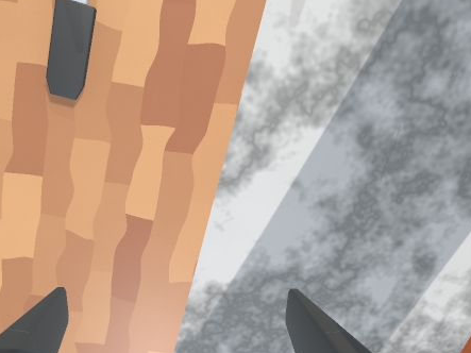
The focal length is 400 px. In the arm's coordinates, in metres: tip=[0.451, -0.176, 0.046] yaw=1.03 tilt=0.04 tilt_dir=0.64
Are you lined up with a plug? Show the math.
Plug: at (70, 41)
Where the gripper would land: (172, 220)
Offset right in the image ≈ -0.040 m
Offset up in the image ≈ 0.079 m
Image right, in the arm's axes = (cos(yaw), sin(yaw)) = (cos(1.03), sin(1.03)) = (0.515, 0.857)
Image up, in the arm's axes = (-sin(yaw), cos(yaw)) = (-0.857, 0.515)
Move = offset right · image right + offset up · image up = -0.040 · (0.515, 0.857) + 0.079 · (-0.857, 0.515) = (-0.088, 0.006) m
Target = tip + move = (0.451, -0.176) + (-0.088, 0.006) = (0.363, -0.170) m
Length of the move = √((-0.088)² + 0.006²) = 0.088 m
Lined up (within 0.02 m)? 0.088 ≥ 0.02, so no
